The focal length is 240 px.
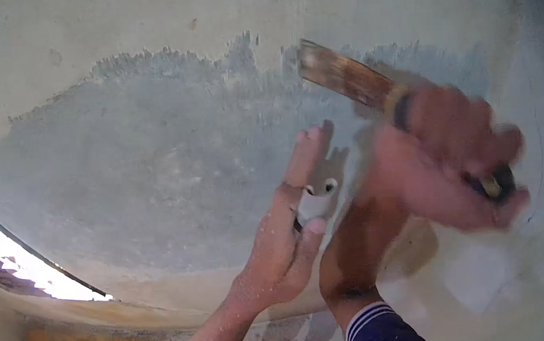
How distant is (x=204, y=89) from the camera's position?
211 mm

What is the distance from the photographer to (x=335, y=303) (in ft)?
1.047

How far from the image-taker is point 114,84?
7.01 inches

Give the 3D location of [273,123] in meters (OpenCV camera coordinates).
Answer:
(0.002, -0.050, 0.259)

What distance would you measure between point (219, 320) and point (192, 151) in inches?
8.49

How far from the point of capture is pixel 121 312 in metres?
0.706

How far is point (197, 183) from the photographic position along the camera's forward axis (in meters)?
0.302

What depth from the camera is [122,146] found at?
9.11 inches

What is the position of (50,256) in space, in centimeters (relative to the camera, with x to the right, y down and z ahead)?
(-49.1, 18.4, 35.1)

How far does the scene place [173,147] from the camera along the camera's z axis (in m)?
0.252

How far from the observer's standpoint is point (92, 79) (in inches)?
6.51

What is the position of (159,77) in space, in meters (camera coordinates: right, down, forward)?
(-0.095, -0.085, 0.189)

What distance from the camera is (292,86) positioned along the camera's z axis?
0.754 ft
